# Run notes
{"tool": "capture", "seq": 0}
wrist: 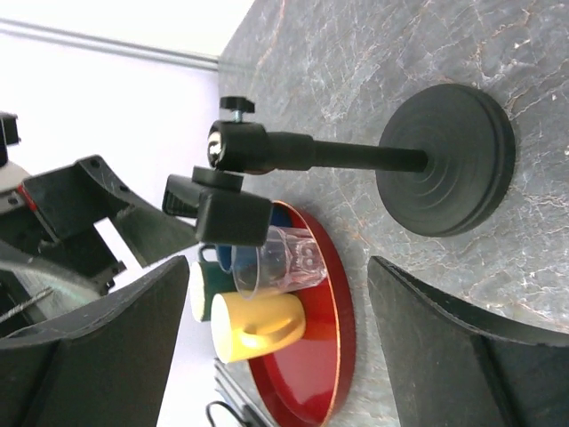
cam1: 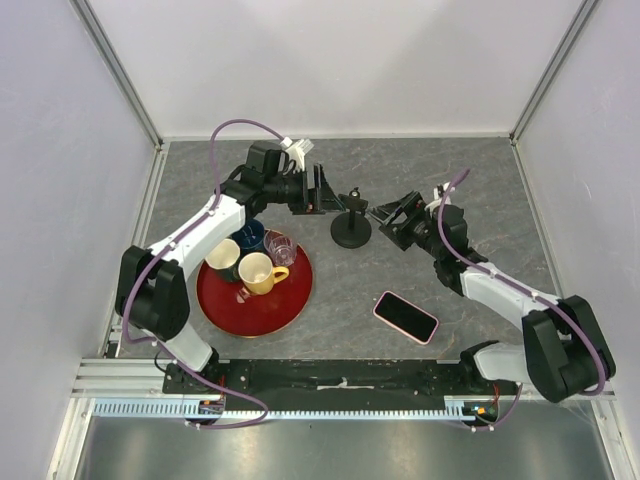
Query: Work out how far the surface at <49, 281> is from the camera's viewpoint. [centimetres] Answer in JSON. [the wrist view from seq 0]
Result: {"estimate_cm": 18.6}
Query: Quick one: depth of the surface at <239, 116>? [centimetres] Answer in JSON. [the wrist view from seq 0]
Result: {"estimate_cm": 18.7}
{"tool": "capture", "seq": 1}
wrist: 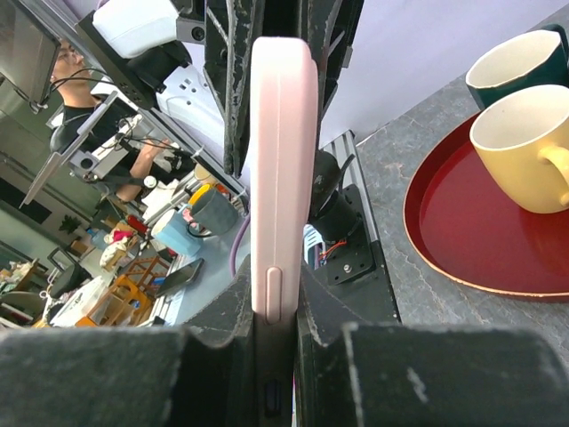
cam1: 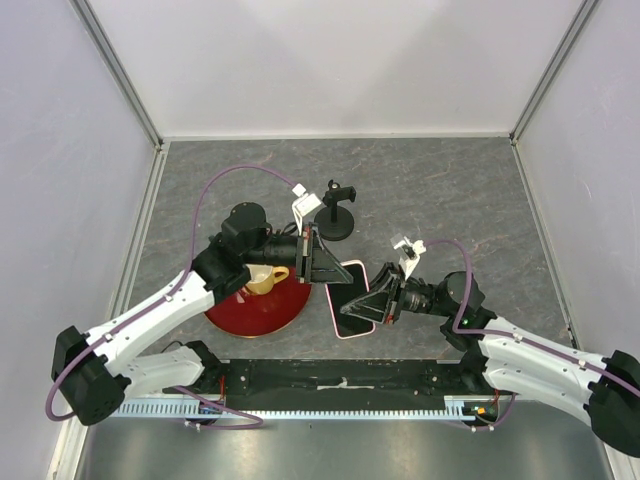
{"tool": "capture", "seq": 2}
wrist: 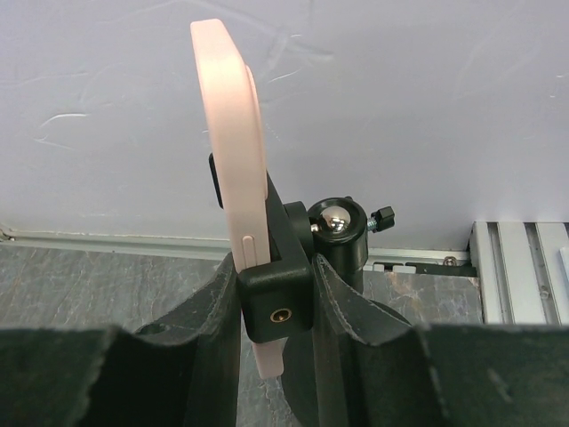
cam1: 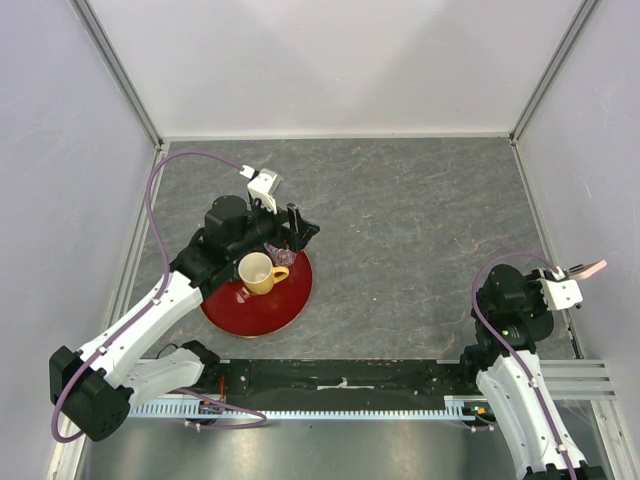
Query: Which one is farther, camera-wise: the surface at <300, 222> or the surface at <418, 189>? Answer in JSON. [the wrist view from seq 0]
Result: {"estimate": "surface at <300, 222>"}
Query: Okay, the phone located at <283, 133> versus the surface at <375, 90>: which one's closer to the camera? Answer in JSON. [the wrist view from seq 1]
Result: {"estimate": "phone located at <283, 133>"}
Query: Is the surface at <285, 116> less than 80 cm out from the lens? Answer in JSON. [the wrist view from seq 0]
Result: {"estimate": true}
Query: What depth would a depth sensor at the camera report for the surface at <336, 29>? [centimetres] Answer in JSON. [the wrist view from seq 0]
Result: {"estimate_cm": 38.1}
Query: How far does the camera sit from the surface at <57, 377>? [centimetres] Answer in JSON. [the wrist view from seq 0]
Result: {"estimate_cm": 6.1}
